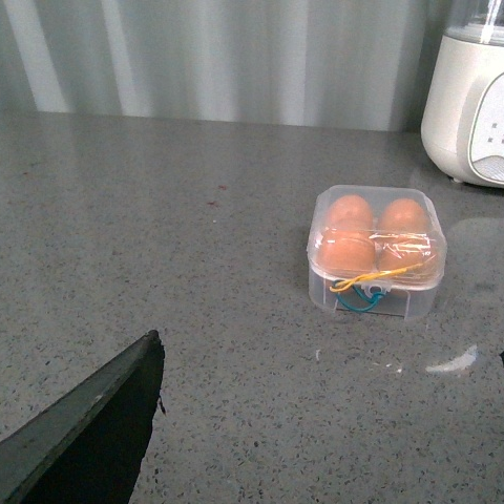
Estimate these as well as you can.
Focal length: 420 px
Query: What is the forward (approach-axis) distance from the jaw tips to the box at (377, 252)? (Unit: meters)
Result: about 0.187 m
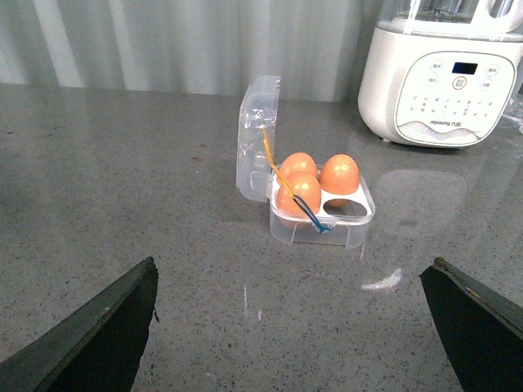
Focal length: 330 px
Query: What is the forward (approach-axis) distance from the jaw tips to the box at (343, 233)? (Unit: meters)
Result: about 0.172 m
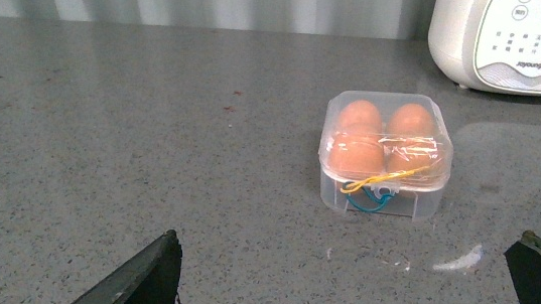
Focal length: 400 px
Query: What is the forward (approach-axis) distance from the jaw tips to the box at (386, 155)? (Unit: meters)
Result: about 0.179 m
